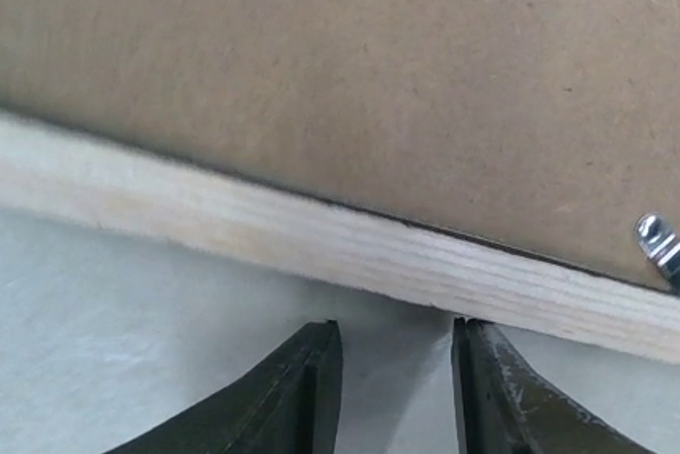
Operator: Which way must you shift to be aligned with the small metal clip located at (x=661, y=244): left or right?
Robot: Relative to the gripper, the small metal clip located at (x=661, y=244) is on the right.
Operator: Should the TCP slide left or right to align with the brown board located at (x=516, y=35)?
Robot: With respect to the fingers, the brown board located at (x=516, y=35) is located on the right.
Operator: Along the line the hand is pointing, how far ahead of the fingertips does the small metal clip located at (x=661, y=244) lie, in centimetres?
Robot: Projected onto the approach axis, the distance from the fingertips to the small metal clip located at (x=661, y=244) comes to 2.1 cm.
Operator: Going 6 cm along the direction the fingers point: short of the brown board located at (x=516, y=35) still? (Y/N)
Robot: N
